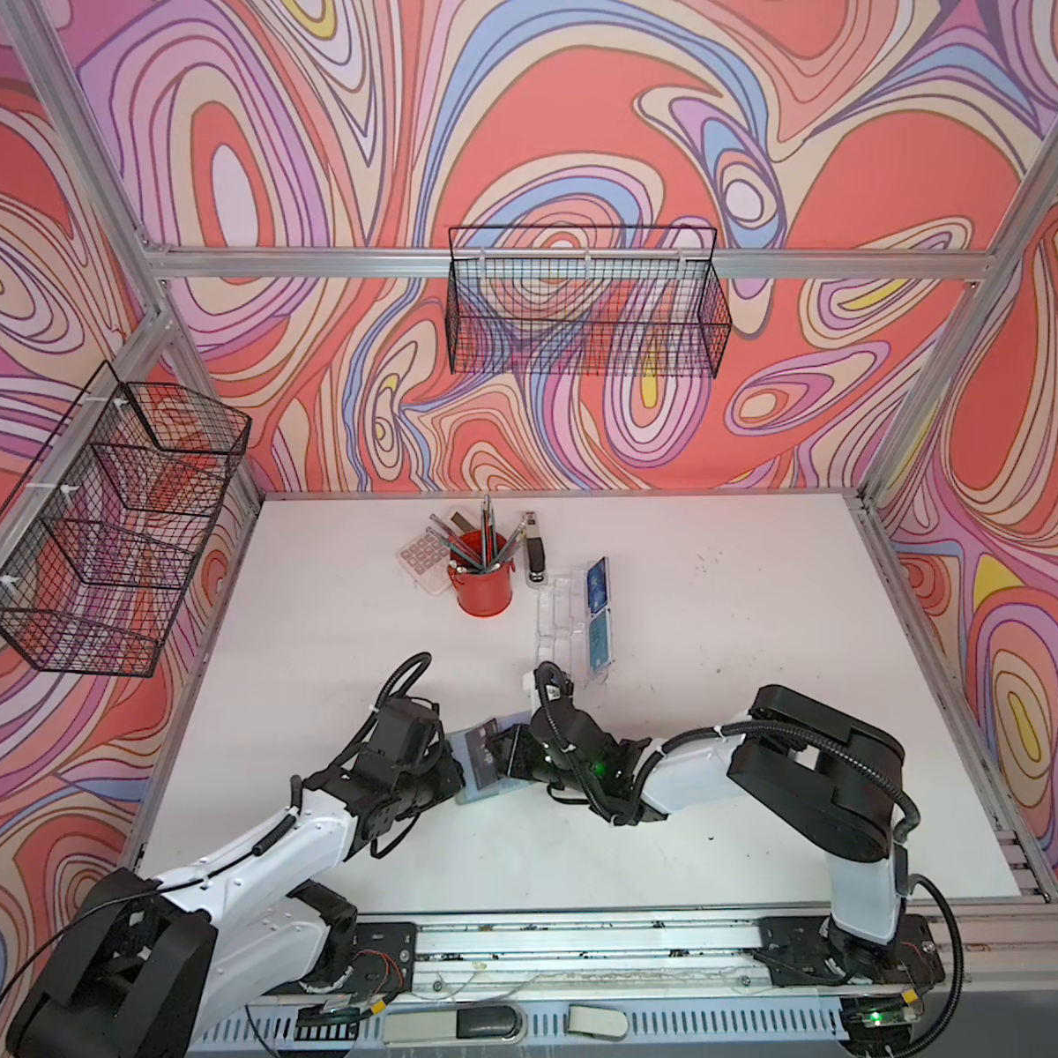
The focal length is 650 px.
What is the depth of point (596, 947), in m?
0.76
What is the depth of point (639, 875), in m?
0.81
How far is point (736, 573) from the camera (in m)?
1.13
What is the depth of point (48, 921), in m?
0.73
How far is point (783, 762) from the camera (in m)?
0.51
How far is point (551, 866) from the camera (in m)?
0.81
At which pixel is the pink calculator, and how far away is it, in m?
(427, 555), 1.124 m
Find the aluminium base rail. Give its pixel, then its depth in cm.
(432, 981), 72.8 cm
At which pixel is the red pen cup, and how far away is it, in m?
(481, 566), 1.042 m
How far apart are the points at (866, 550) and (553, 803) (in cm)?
75.7
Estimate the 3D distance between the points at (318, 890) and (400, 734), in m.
0.18
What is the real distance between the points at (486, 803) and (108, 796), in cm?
48.9
